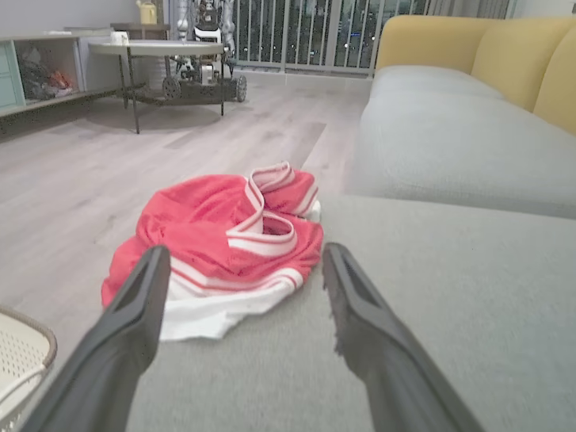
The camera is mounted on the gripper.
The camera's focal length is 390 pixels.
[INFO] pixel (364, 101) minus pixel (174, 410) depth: 130.1in
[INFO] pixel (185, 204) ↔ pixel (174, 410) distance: 10.8in
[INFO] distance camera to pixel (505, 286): 14.6in
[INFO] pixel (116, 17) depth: 118.9in
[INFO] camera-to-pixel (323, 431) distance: 9.5in
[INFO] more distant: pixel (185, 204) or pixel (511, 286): Pixel (185, 204)
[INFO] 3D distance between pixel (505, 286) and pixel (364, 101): 133.5in
